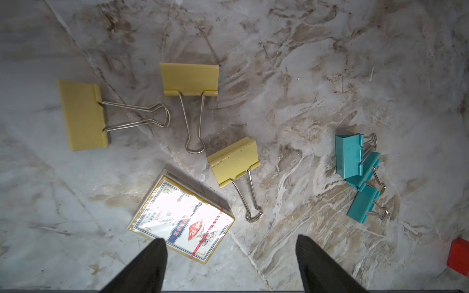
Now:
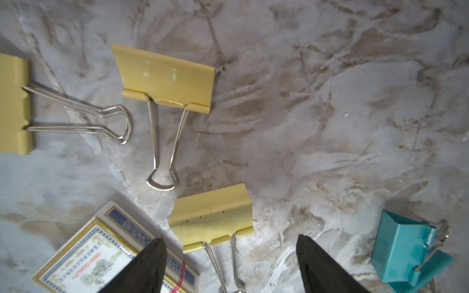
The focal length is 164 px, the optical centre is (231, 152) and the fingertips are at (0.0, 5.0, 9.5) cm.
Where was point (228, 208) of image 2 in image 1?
[243, 147]
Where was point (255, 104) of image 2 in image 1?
[243, 84]
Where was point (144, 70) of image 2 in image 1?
[176, 76]
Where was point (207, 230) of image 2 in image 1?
[232, 168]
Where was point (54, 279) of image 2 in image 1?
[142, 225]
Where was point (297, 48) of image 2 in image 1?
[261, 44]
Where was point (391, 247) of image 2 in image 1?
[343, 155]
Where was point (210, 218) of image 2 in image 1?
[234, 157]
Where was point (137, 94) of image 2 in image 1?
[173, 91]
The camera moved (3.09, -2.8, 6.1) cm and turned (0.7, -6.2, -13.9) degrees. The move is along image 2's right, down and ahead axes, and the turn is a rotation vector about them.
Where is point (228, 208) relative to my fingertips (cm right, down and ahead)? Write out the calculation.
In image 1: (243, 147)
Lens distortion: small, but non-square pixels can throw off triangulation
Depth ≈ 10.5 cm
Right of the camera ≈ -0.2 cm
Down from the camera ≈ 3.4 cm
Offset = (right, down, depth) - fingertips = (-0.2, 3.4, 10.5) - (0.0, 5.0, 9.5) = (-0.2, -1.6, 1.0) cm
Is that point where the fingertips would close? no
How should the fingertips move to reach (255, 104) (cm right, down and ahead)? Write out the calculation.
In image 1: (243, 84)
Lens distortion: small
With the camera's turn undone = (243, 84) rotated by (-0.7, 6.2, 13.9) degrees = (277, 92)
Parallax in x = 277 - 255 = 22 px
Pixels from centre = 277 - 231 = 46 px
Depth = (focal length × move right - pixels from centre × move ahead) / parallax = (164 × 3.09 - 46 × 6.1) / 22 = (506.76 - 280.6) / 22 = 226.16 / 22 = 10.3 cm
Right of the camera ≈ 1.5 cm
Down from the camera ≈ -2.8 cm
Offset = (right, down, depth) - fingertips = (1.5, -2.8, 10.3) - (0.0, 5.0, 9.5) = (1.5, -7.8, 0.8) cm
Is that point where the fingertips would close? no
